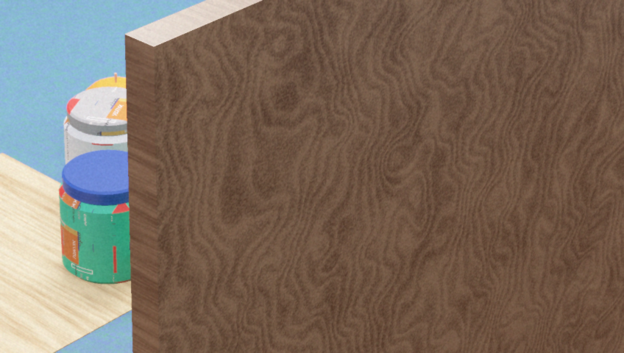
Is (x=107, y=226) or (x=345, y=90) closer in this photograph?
(x=345, y=90)

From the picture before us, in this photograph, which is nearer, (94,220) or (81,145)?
(94,220)

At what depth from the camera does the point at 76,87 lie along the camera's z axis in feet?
6.45

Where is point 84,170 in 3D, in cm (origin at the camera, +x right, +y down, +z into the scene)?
(-21.0, -0.5, 159.3)

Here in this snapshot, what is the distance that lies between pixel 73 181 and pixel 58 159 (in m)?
0.25

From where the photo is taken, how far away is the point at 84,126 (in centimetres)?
166.9

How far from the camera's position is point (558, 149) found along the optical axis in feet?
3.86

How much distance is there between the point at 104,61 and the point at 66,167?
445 mm

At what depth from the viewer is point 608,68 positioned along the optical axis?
3.908 ft

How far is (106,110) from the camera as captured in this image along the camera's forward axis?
5.531 ft

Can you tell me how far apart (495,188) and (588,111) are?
0.356 ft

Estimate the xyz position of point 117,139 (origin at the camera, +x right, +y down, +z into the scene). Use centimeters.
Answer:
(-18.9, -3.6, 167.2)

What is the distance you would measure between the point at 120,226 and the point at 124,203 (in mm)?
22

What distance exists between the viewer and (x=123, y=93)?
171.8cm

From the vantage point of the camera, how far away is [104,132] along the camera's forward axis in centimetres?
166.6

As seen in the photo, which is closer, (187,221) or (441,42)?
(187,221)

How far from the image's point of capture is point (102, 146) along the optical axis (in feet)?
5.48

